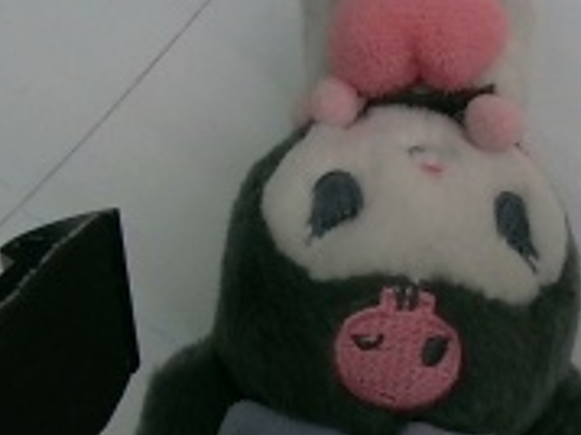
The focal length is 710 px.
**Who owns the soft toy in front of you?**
Can't tell from the photo.

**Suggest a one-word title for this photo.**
Plushie

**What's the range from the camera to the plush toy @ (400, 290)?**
Maybe 10.2cm.

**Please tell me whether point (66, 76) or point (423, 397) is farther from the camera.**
Point (66, 76), I'd say.

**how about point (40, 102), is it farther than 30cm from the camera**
No.

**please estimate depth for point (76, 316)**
Roughly 8.5cm from the viewpoint.

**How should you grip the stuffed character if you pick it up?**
Squeeze its soft body gently and avoid pulling on the small pink pom-poms.

